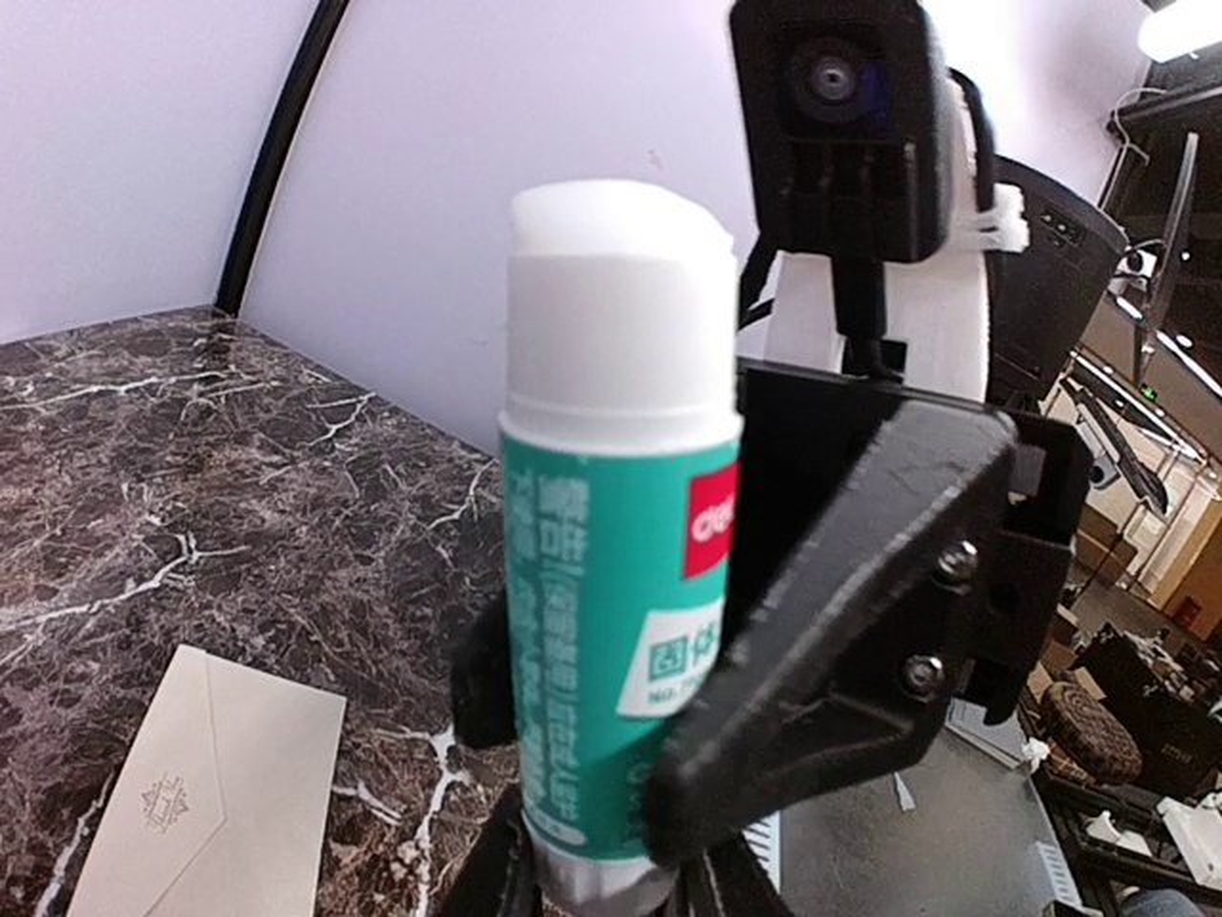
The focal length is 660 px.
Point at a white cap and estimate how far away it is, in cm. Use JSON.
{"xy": [621, 268], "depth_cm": 5.1}
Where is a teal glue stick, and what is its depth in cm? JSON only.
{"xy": [621, 425], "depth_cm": 5.3}
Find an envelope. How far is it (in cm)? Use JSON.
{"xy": [214, 820], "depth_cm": 24.7}
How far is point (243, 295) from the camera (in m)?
0.865
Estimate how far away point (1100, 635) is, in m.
2.764
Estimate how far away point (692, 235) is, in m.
0.053
